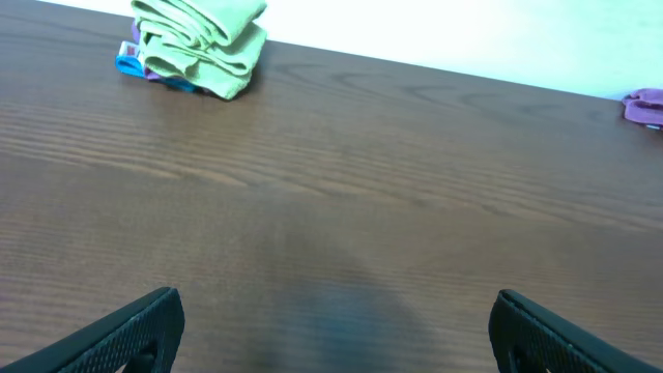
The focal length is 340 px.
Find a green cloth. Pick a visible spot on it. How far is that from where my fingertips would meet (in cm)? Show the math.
Where the fingertips would meet: at (330, 306), depth ≈ 9.5 cm
Green cloth: at (203, 39), depth ≈ 36.3 cm
Forward = object depth − fingertip depth = 36.3 − 9.5 = 26.8 cm
Right of the fingertips ≈ -14.1 cm
Down from the fingertips ≈ -19.3 cm
Distance = √(forward² + right² + down²) = √(26.8² + (-14.1)² + (-19.3)²) = 35.9 cm
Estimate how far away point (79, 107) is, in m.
0.355
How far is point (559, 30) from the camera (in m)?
0.582
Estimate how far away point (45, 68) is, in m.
0.393
